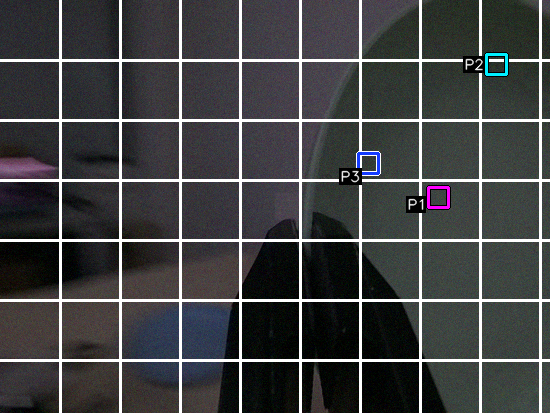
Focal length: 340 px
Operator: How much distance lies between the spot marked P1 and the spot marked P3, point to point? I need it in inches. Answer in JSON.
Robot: {"estimate_in": 1.3}
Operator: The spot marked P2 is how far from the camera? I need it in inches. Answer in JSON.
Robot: {"estimate_in": 5.2}
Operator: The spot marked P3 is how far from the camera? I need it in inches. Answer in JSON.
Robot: {"estimate_in": 4.6}
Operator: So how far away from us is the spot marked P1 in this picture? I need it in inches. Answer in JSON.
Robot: {"estimate_in": 4.9}
